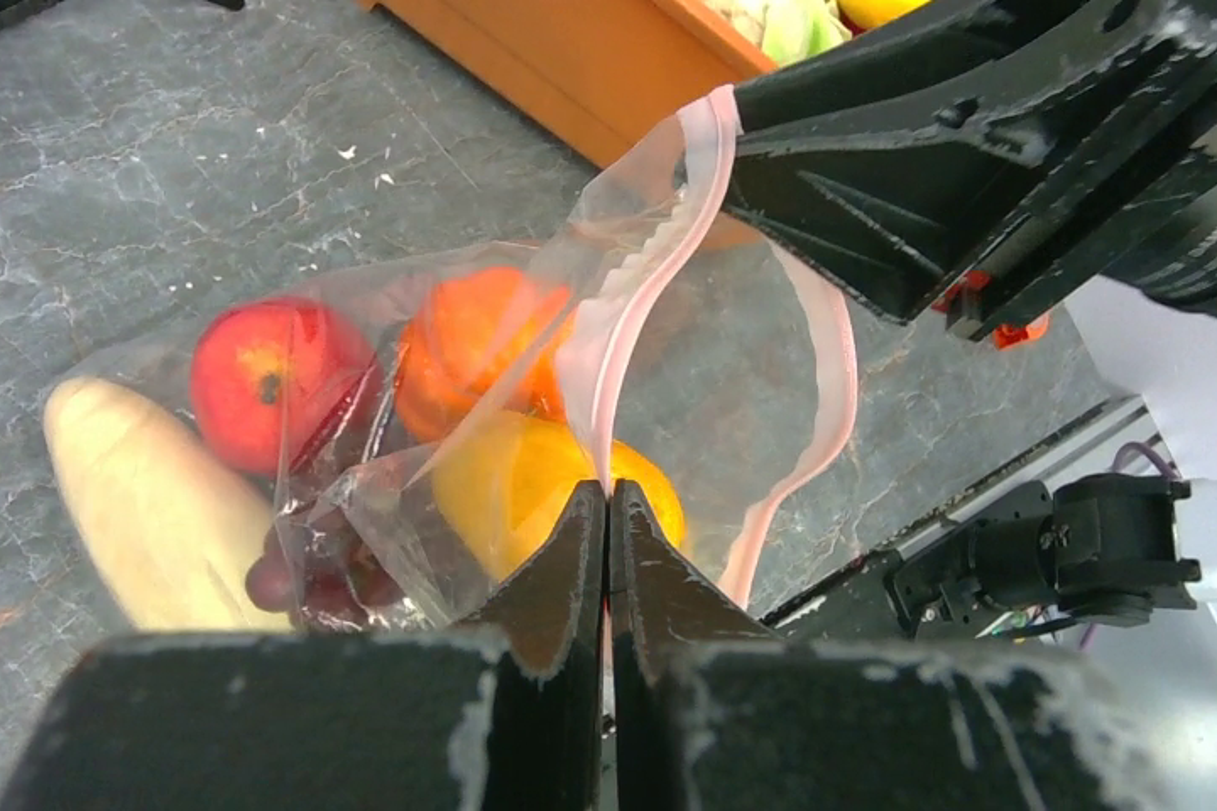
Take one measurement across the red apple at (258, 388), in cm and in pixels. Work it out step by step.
Physical size: about 7.3 cm
Edge pixels: (200, 430), (351, 324)
Size in pixels = sqrt((351 - 200)^2 + (430 - 324)^2) = 184 px
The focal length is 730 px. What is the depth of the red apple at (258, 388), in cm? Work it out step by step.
Depth = focal length * physical size / size in pixels = 730 * 7.3 / 184 = 29.0 cm
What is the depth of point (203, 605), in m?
0.28
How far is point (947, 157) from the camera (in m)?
0.17
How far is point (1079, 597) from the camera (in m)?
0.45
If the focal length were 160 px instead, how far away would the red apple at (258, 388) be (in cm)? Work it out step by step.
Depth = focal length * physical size / size in pixels = 160 * 7.3 / 184 = 6.3 cm
